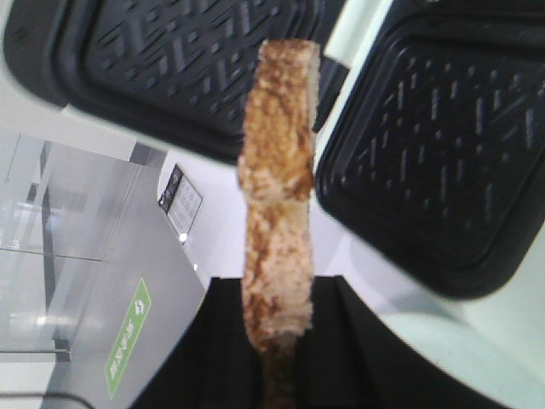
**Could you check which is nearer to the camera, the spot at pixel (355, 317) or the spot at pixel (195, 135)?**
The spot at pixel (355, 317)

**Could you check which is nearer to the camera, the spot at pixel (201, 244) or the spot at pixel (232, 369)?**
The spot at pixel (232, 369)

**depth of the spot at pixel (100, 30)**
22.2 cm

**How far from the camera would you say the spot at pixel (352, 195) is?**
24.9 cm

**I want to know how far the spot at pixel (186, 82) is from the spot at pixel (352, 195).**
11.8 cm

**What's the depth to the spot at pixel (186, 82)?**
24.8 cm

